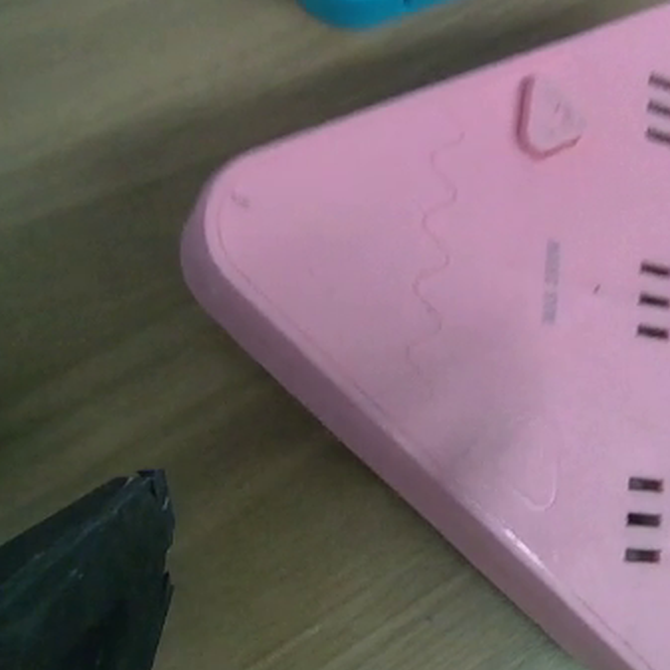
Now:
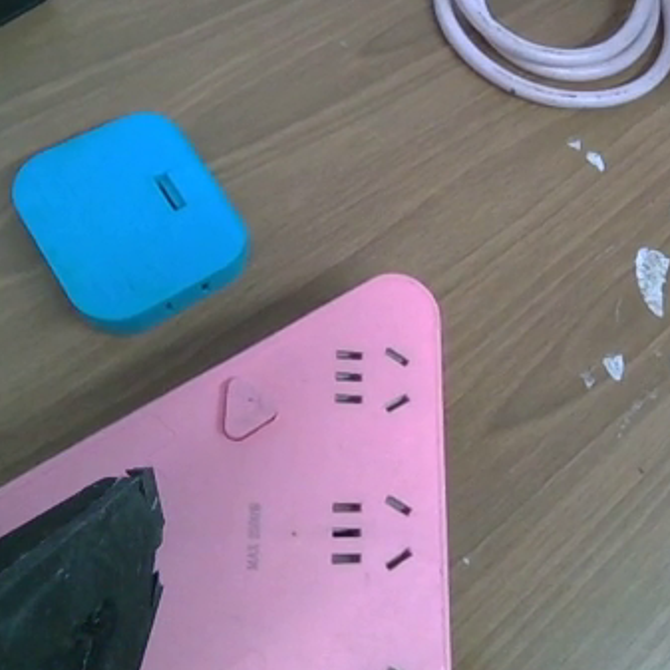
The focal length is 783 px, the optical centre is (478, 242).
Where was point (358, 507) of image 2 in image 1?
[668, 273]
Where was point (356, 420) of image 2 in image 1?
[669, 165]
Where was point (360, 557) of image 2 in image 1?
[668, 334]
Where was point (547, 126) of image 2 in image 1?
out of view
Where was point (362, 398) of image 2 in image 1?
out of view
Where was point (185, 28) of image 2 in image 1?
out of view
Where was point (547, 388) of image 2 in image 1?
out of view
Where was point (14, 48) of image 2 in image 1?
out of view
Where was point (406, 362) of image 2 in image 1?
out of view
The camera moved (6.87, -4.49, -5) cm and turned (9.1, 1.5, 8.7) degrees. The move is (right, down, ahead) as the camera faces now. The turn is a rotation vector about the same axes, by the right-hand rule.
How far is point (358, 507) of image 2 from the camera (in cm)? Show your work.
Same point in image 1: (668, 273)
Lens distortion: small
With the camera's turn undone = (668, 273) rotated by (-9.1, -1.5, -8.7) degrees = (661, 370)
Parallax in x = 661 - 358 = 303 px
Pixels from centre = 661 - 478 = 183 px
Depth = (focal length · move right - pixels from centre · move ahead) / parallax = (783 · 6.87 - 183 · (-5)) / 303 = (5379.21 - (-915)) / 303 = 6294.21 / 303 = 20.8 cm
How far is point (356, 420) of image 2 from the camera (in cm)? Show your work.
Same point in image 1: (669, 165)
Lens distortion: small
With the camera's turn undone = (669, 165) rotated by (-9.1, -1.5, -8.7) degrees = (642, 263)
Parallax in x = 642 - 356 = 286 px
Pixels from centre = 642 - 478 = 164 px
Depth = (focal length · move right - pixels from centre · move ahead) / parallax = (783 · 6.87 - 164 · (-5)) / 286 = (5379.21 - (-820)) / 286 = 6199.21 / 286 = 21.7 cm
